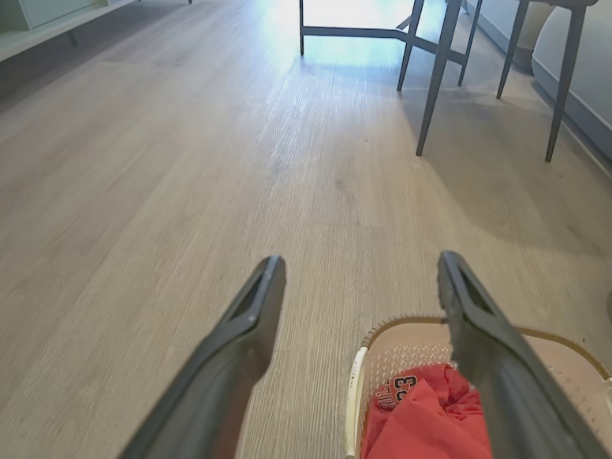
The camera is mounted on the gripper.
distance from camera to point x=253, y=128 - 118 centimeters
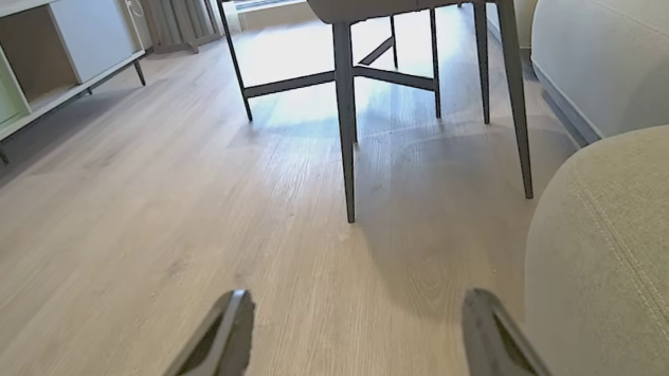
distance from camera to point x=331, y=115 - 175 centimeters
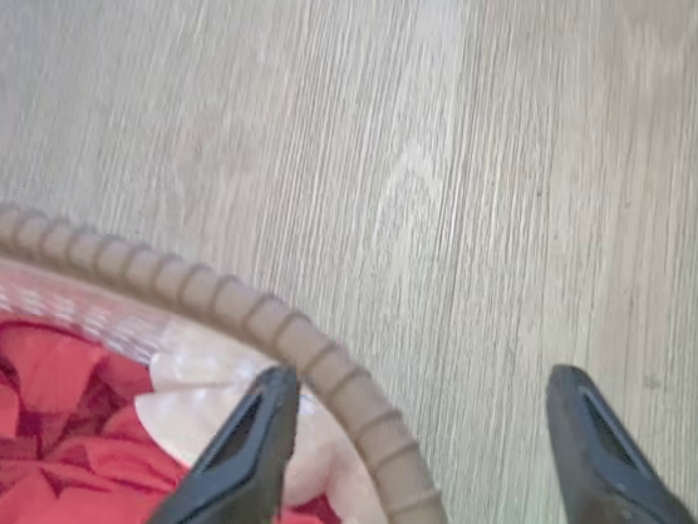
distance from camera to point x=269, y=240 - 28 centimeters
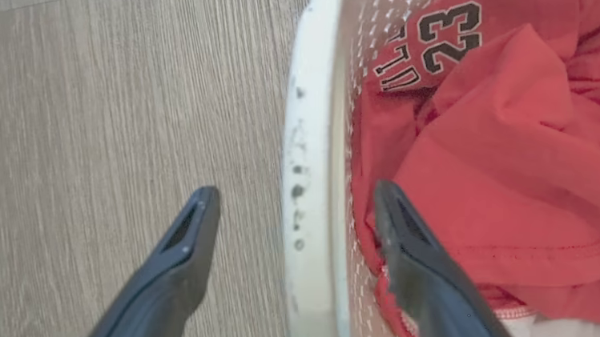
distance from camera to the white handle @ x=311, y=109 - 9 centimeters
